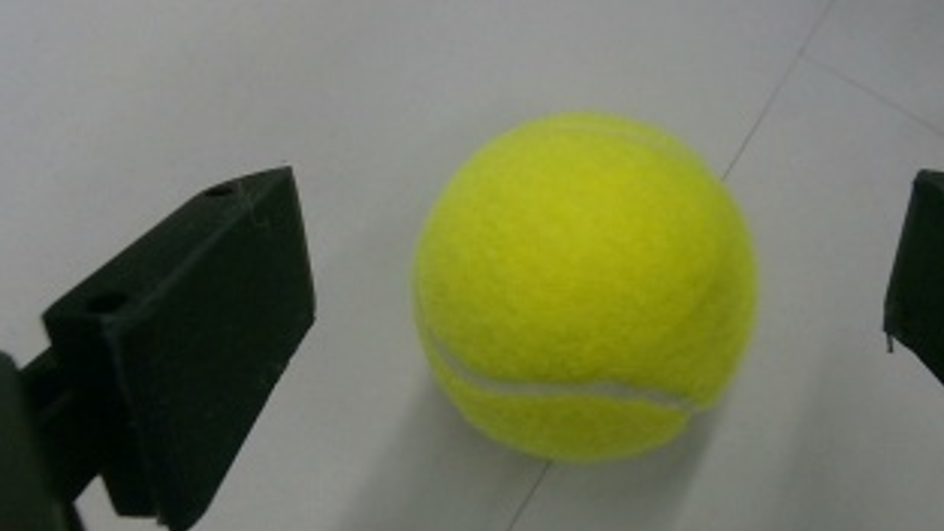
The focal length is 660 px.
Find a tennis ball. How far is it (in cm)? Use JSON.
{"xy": [586, 285], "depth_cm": 9.9}
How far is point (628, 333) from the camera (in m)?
0.100
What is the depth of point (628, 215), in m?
0.103
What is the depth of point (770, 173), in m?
0.183
